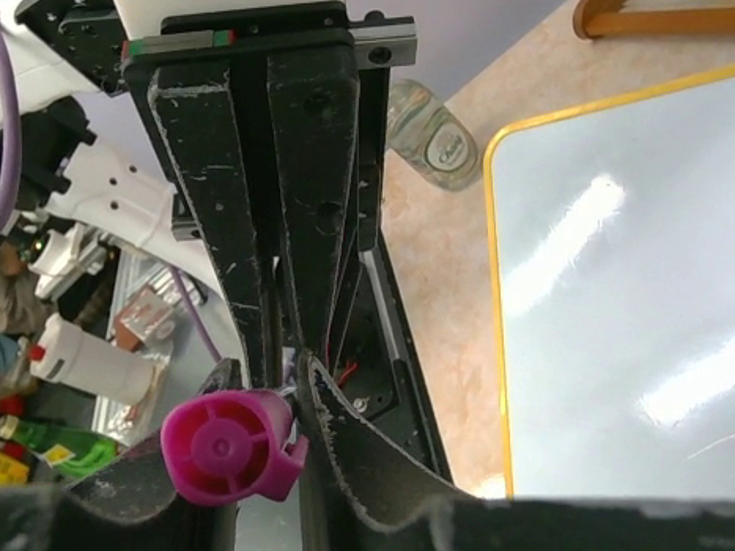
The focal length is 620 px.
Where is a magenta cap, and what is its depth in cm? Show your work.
Pixel: (228, 454)
Edges: (229, 393), (239, 499)
Size in pixels = sqrt((239 - 229)^2 + (499 - 393)^2) = 106 px
Physical size: about 1.3 cm
Distance from the camera = focal length * physical size / size in pixels = 620 * 1.3 / 106 = 7.6 cm
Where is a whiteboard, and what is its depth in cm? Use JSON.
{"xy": [641, 205], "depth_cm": 32.8}
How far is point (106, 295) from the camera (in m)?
1.57
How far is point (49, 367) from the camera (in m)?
0.83
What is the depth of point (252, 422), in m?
0.08
